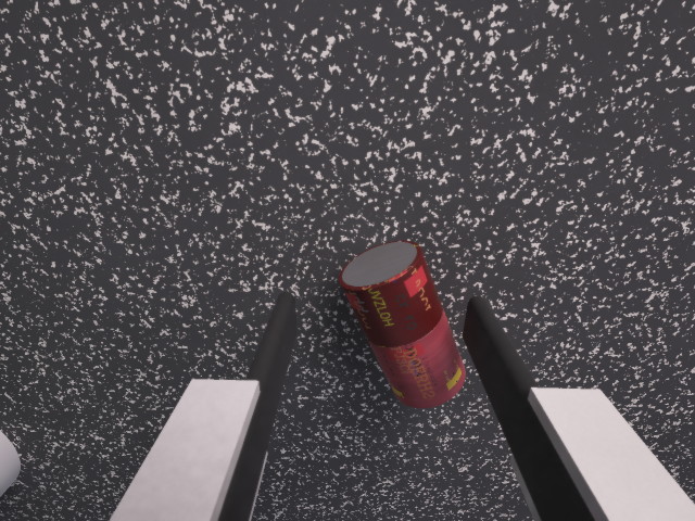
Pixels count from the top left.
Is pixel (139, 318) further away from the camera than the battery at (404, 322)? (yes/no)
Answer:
yes
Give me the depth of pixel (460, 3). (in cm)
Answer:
Roughly 11.3cm from the viewpoint.
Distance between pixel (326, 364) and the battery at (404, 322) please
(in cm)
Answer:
Roughly 6.7cm.
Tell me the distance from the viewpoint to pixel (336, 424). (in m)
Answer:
Around 0.199m.
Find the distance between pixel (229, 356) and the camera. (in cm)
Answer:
The depth is 18.0cm.
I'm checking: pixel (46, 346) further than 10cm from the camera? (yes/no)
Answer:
yes
